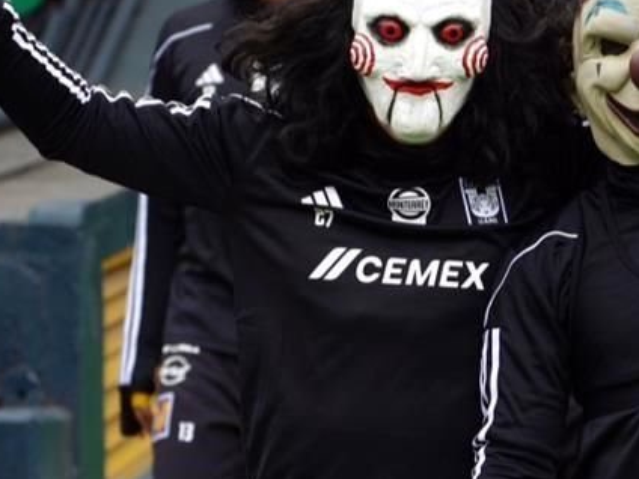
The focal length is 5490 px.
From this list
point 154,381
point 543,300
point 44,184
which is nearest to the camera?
point 543,300

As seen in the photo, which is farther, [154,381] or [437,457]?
[154,381]

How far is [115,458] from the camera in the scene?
15.9 m

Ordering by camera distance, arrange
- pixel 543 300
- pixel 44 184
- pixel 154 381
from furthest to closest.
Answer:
1. pixel 44 184
2. pixel 154 381
3. pixel 543 300

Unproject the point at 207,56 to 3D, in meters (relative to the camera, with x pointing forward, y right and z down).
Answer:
(12.11, -0.25, -0.40)

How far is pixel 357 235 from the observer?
824 cm

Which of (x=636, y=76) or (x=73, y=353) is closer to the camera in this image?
(x=636, y=76)

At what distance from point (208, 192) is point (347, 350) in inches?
20.1

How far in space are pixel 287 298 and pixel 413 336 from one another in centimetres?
26

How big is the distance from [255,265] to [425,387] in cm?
45

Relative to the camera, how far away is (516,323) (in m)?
7.98

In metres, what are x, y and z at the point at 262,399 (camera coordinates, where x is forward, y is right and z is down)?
(8.34, -0.09, 0.24)

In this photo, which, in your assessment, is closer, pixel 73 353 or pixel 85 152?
pixel 85 152

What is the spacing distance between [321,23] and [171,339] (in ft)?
12.2

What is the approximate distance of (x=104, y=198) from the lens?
15.2m

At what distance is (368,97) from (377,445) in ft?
1.91

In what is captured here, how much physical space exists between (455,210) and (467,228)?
5 centimetres

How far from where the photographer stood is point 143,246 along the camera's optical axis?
489 inches

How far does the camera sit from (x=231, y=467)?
1205 centimetres

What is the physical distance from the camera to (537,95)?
8.52 metres

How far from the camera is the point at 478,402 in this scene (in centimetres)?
813

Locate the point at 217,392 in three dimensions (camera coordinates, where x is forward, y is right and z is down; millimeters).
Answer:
(12041, -223, 335)

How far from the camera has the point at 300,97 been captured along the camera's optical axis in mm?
8498
